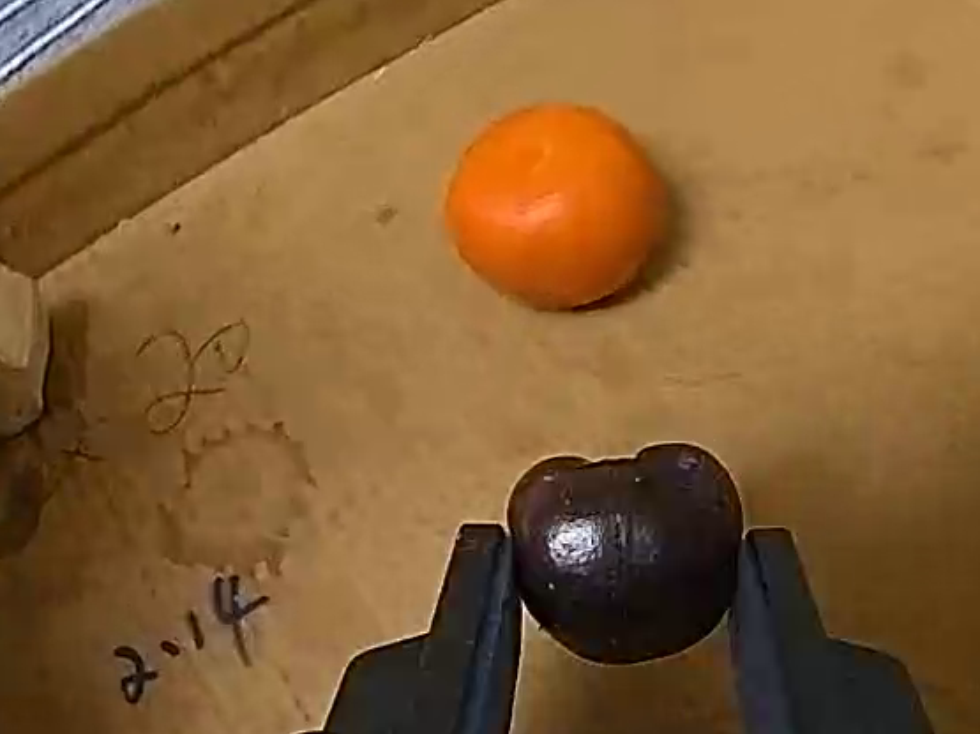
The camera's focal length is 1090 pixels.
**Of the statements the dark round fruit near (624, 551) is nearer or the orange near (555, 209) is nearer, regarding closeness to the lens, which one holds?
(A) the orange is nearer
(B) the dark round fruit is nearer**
(B)

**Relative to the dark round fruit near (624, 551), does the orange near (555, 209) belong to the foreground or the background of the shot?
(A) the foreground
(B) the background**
(B)

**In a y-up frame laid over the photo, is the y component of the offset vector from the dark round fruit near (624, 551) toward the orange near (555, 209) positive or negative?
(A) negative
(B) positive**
(B)

